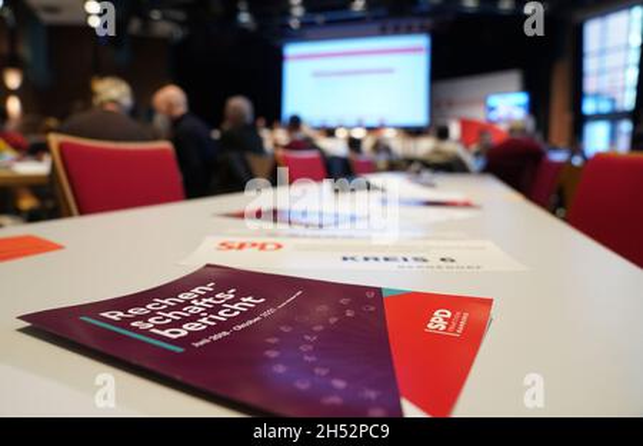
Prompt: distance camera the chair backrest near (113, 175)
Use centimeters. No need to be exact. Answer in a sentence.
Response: The estimated depth of the chair backrest near (113, 175) from the camera is 222 centimeters.

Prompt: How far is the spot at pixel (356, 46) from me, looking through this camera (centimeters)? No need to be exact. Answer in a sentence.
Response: The z-distance from the camera to the spot at pixel (356, 46) is 611 centimeters.

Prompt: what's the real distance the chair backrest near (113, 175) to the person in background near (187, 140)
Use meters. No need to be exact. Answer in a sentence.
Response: The person in background near (187, 140) lies at a distance from the chair backrest near (113, 175) of about 2.43 meters.

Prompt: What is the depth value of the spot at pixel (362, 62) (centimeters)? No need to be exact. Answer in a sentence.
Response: The spot at pixel (362, 62) has a depth from the camera of 611 centimeters.

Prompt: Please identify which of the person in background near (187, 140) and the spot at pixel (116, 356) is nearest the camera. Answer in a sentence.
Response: Comparing the person in background near (187, 140) with the spot at pixel (116, 356), the nearer to the camera is the spot at pixel (116, 356).

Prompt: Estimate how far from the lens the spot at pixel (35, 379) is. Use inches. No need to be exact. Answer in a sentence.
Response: The camera sees the spot at pixel (35, 379) at a depth of 37 inches.

